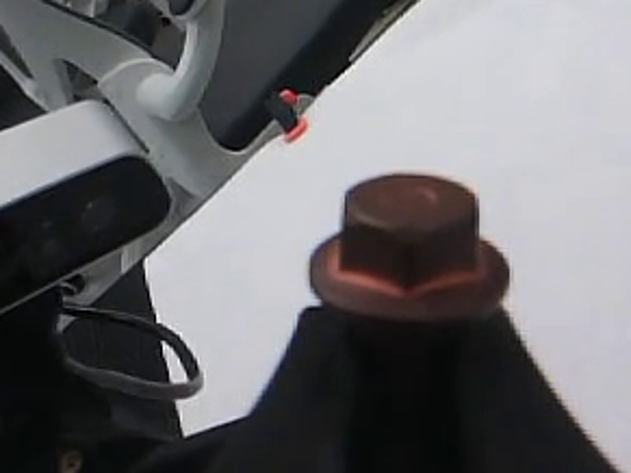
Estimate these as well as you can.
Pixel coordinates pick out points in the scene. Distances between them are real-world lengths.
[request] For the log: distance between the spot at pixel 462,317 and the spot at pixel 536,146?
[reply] 417 millimetres
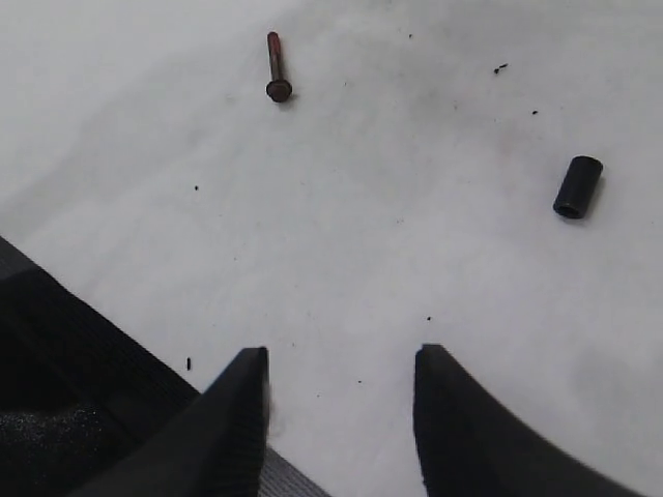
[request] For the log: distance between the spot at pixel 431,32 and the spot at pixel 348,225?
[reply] 163 millimetres
